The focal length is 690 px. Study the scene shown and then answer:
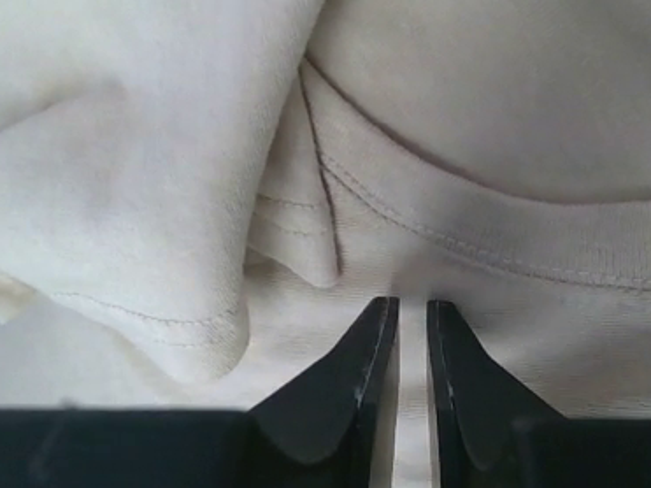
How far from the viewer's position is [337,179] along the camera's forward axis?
14.9 cm

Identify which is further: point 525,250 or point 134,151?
point 134,151

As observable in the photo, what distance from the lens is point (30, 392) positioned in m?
0.32

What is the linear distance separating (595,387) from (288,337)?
8.4 cm

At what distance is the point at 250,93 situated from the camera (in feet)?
0.45

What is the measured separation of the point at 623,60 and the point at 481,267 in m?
0.05

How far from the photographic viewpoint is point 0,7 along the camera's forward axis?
0.18 meters

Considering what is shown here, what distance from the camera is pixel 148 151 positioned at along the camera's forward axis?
0.16 m

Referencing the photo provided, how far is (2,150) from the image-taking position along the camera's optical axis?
0.18m

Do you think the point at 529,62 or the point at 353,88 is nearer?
the point at 529,62

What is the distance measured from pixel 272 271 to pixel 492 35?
8.6 cm

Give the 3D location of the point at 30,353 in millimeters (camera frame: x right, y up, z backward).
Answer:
(-117, -44, -295)

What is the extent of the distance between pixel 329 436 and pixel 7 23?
0.485 feet

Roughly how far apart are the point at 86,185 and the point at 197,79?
0.04 metres

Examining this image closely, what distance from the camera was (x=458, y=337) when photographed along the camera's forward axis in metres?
0.12

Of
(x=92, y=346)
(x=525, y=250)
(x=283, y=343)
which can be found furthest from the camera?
(x=92, y=346)

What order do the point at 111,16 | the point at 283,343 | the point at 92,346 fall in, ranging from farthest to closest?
1. the point at 92,346
2. the point at 283,343
3. the point at 111,16

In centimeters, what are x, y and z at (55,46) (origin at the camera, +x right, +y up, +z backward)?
(-6.3, 4.7, -17.1)

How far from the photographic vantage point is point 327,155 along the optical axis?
14.7cm

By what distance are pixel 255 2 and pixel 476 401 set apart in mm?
83

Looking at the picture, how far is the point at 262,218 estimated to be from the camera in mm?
164

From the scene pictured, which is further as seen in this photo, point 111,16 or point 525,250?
point 111,16

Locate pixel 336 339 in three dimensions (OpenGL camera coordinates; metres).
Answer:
(0.003, -0.024, -0.176)
